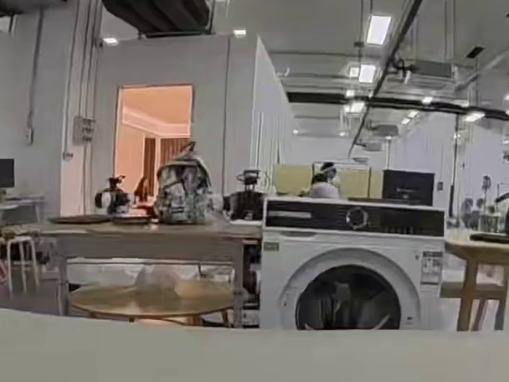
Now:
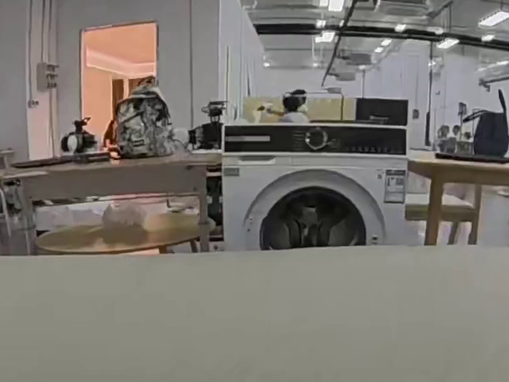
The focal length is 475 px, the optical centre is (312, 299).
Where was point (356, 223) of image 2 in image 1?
[390, 301]
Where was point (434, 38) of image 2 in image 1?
[460, 110]
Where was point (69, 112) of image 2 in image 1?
[103, 168]
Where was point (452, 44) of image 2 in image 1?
[478, 117]
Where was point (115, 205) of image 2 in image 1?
[149, 268]
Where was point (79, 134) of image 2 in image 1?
[112, 191]
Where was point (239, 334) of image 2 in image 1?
out of view
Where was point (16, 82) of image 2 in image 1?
[52, 133]
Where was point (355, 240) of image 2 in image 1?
[388, 316]
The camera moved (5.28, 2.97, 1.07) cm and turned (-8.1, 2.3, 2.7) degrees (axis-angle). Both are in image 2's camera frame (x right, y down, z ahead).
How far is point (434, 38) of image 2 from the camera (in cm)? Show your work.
In image 1: (460, 110)
Lens distortion: too large to triangulate
Depth ≈ 736.4 cm
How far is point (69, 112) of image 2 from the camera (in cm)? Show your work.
In image 1: (103, 168)
Lens distortion: too large to triangulate
Depth ≈ 582.0 cm
